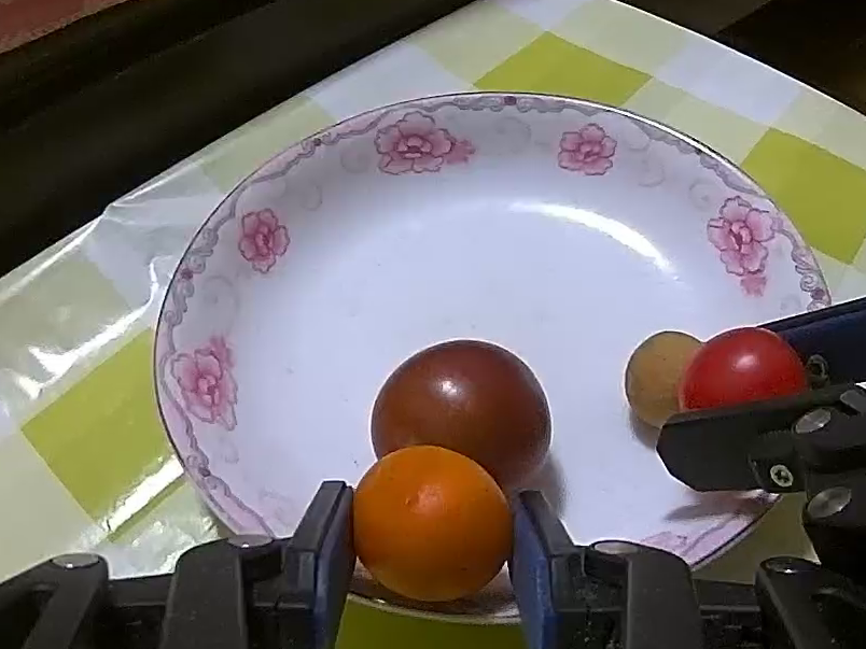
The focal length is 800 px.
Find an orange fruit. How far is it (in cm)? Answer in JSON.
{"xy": [434, 526], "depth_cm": 13.6}
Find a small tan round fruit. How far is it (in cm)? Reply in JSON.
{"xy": [661, 356], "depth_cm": 19.6}
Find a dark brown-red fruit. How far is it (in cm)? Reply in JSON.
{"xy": [464, 396], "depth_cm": 17.6}
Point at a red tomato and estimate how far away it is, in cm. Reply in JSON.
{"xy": [739, 367], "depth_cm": 16.1}
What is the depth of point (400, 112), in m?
0.27
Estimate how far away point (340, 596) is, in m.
0.12
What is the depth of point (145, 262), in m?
0.26
